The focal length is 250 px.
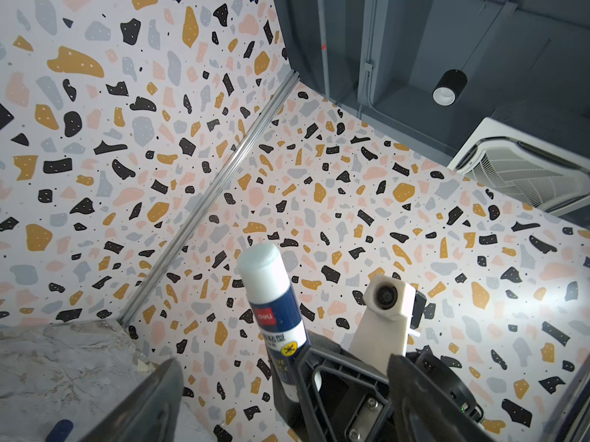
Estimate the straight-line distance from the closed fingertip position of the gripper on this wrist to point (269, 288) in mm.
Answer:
40

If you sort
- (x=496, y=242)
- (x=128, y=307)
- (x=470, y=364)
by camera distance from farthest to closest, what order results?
(x=128, y=307) → (x=496, y=242) → (x=470, y=364)

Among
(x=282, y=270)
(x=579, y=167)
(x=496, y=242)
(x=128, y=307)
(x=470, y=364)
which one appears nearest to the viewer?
(x=282, y=270)

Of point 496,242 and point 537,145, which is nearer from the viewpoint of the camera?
point 496,242

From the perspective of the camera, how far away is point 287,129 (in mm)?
849

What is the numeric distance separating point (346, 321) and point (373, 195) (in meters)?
0.357

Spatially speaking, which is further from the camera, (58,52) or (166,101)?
(166,101)

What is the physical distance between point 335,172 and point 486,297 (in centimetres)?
51.1

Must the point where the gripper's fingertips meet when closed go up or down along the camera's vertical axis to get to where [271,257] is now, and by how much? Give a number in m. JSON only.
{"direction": "up", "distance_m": 0.038}

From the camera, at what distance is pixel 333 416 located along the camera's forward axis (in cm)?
15.9

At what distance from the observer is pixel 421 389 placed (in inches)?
2.86

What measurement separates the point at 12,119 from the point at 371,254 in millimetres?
776

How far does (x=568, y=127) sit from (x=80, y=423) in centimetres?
295.3

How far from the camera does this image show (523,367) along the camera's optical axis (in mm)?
585

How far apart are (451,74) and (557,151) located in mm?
905

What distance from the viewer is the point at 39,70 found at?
0.369 m

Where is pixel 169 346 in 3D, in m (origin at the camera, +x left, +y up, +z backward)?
(0.381, -0.355, -0.719)

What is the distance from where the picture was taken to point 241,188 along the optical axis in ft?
2.683

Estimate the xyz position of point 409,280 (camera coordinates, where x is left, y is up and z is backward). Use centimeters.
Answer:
(-31.3, -15.4, -68.7)

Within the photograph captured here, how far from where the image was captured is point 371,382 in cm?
16.9

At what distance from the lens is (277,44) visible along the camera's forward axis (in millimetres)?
761

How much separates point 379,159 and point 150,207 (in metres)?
0.682

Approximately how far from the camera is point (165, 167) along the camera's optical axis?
2.062ft

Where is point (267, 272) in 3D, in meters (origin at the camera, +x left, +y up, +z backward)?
(0.014, -0.024, -0.121)

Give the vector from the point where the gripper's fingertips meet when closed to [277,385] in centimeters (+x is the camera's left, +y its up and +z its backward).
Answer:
(0.7, -4.4, -6.4)

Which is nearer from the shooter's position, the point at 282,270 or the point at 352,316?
the point at 282,270

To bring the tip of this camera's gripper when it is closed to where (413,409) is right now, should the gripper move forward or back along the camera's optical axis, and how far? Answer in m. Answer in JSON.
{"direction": "back", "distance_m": 0.018}
